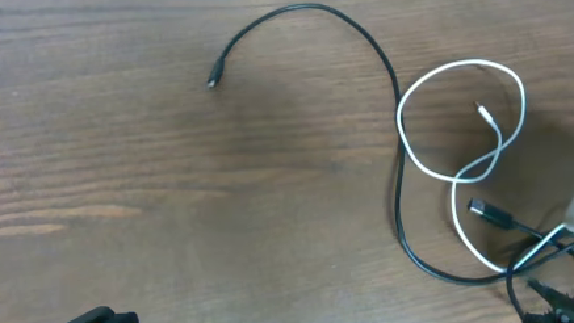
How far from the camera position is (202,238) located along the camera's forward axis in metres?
0.365

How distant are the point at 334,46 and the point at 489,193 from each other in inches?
8.26

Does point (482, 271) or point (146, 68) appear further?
point (146, 68)

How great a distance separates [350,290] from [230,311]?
0.324ft

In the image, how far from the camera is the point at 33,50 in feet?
1.410

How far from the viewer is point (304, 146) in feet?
1.300

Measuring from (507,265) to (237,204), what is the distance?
0.804 ft

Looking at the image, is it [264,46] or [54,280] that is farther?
[264,46]

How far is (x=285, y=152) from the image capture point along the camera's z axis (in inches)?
15.49

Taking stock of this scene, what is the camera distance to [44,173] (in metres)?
0.385

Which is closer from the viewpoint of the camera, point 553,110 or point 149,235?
point 149,235

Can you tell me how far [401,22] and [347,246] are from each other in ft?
0.806

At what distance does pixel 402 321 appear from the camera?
13.39 inches

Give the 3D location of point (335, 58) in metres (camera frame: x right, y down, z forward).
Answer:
(0.050, -0.103, 0.430)

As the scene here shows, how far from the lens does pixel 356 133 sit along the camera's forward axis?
1.316ft

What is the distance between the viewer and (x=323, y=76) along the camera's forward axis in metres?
0.423

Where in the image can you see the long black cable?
(325, 7)

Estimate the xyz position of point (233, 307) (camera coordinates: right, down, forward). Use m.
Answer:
(-0.043, 0.118, 0.345)
